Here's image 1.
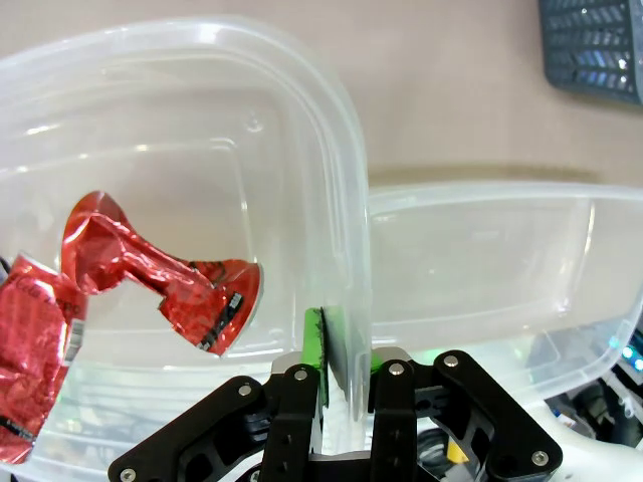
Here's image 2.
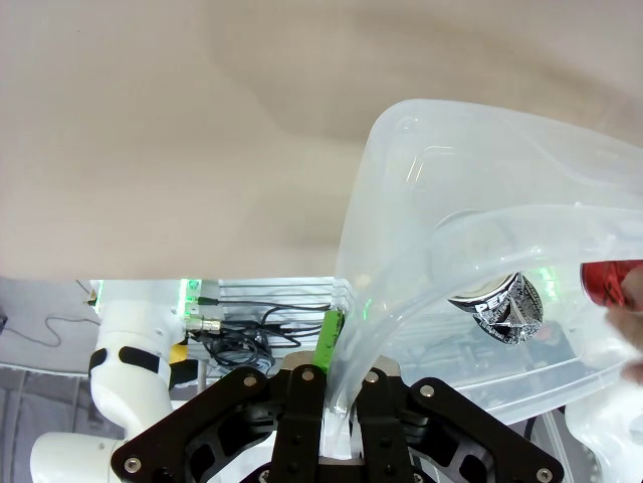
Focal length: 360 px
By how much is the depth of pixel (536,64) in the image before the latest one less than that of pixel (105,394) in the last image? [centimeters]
10.7 centimeters
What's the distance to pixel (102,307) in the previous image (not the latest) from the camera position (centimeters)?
32.4 centimeters
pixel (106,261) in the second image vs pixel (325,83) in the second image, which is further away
pixel (106,261) in the second image
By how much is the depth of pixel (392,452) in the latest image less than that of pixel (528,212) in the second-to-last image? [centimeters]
24.9 centimeters
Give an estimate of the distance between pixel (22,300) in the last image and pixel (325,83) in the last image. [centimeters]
244.0 centimeters
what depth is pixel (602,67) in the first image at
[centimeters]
19.4 centimeters
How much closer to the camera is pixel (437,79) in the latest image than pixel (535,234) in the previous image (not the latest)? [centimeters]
9.6 centimeters
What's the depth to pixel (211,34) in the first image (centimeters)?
23.4 centimeters
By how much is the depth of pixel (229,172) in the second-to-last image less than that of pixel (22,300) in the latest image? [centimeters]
145.1 centimeters
